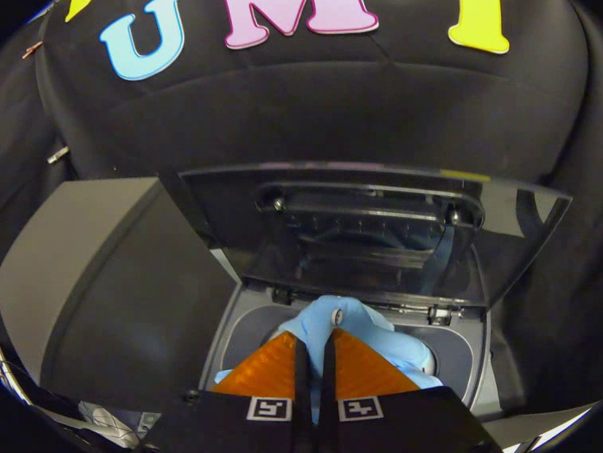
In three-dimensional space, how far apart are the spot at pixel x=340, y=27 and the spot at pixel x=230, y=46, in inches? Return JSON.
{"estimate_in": 10.7}
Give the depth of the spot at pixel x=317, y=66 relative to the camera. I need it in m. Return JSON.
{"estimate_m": 0.477}
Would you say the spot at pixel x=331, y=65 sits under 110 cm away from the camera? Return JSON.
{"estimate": true}
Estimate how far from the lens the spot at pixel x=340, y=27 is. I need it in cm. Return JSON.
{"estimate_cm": 37.8}
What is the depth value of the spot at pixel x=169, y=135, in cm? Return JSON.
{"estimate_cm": 72.5}
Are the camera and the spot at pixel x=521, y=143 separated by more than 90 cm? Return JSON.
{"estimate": false}
